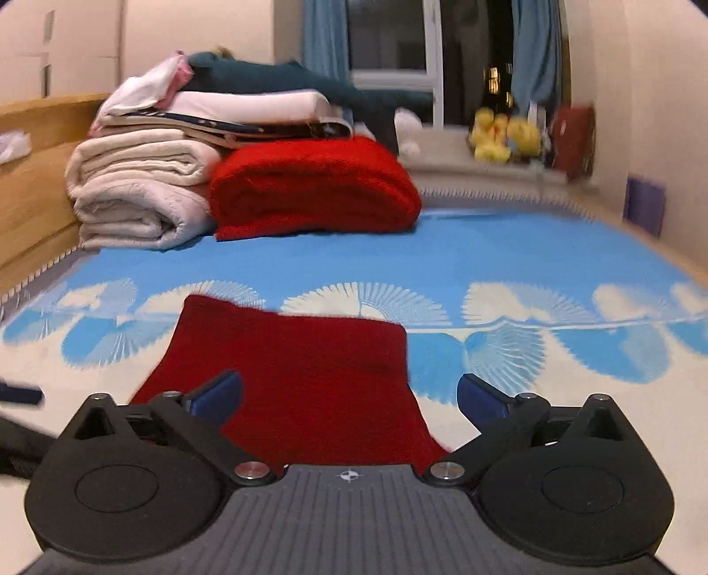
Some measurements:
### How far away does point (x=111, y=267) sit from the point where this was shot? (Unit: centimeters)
Around 80.3 cm.

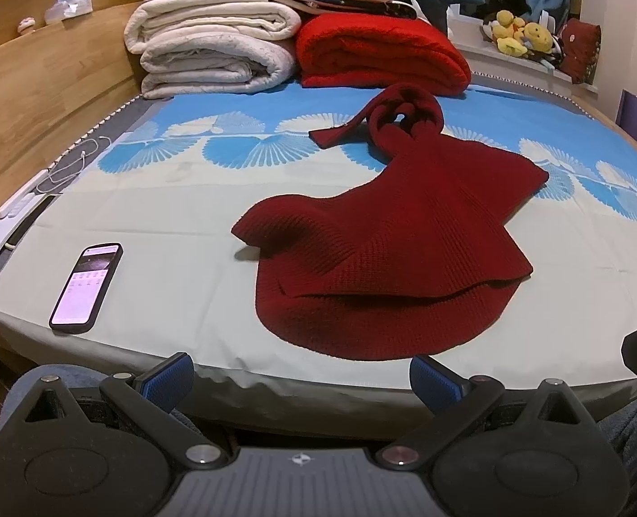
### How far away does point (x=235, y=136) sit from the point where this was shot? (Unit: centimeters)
Around 76.3 cm.

